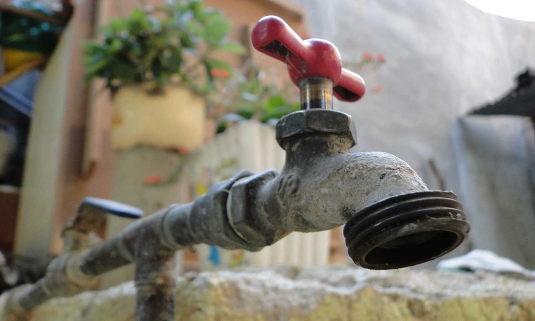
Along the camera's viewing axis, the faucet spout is 19cm out.
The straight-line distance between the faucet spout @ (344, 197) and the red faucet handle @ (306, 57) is 4cm.
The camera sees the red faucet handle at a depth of 20cm.
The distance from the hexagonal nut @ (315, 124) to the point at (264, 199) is 3cm.
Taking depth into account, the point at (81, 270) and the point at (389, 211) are 17cm apart.
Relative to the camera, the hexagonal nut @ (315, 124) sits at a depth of 20cm.
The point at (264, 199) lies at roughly 21cm from the camera.
